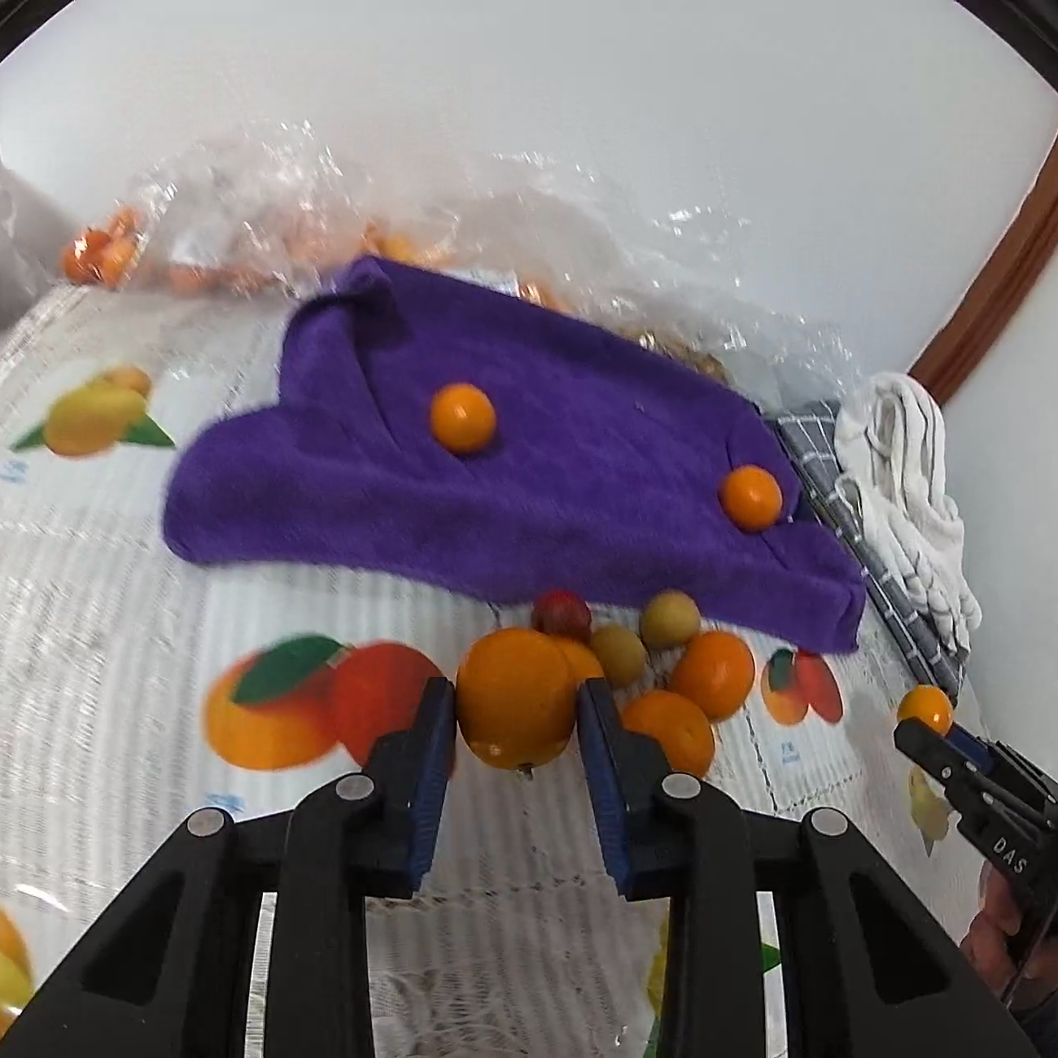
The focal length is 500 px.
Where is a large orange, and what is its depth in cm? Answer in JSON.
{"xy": [516, 701], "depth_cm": 11.2}
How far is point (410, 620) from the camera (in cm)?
17.7
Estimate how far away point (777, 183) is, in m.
0.33
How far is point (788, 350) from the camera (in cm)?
35.9
